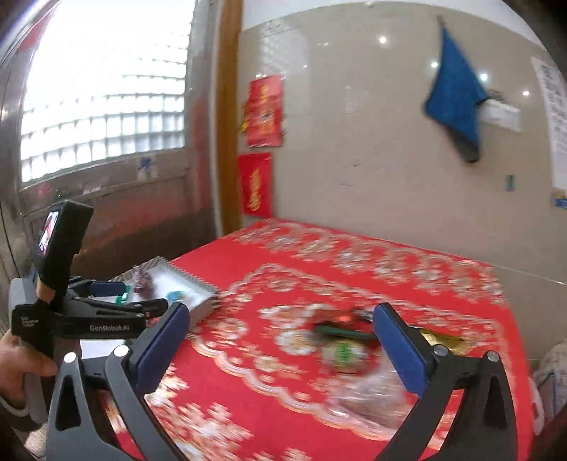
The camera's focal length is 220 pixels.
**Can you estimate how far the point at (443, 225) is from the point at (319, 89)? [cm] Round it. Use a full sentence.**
distance from the point at (319, 89) to the point at (443, 225) is roughly 59 cm

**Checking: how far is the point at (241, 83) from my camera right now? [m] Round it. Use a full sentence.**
The distance from the camera to the point at (241, 83) is 0.74 m.

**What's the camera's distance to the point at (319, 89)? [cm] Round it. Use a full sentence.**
The z-distance from the camera to the point at (319, 89) is 60 cm.

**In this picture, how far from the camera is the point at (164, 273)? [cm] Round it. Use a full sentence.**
From the lens, the point at (164, 273) is about 45 cm away.

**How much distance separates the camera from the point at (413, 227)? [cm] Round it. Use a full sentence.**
The range from the camera to the point at (413, 227) is 59 cm.

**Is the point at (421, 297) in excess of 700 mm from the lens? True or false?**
False

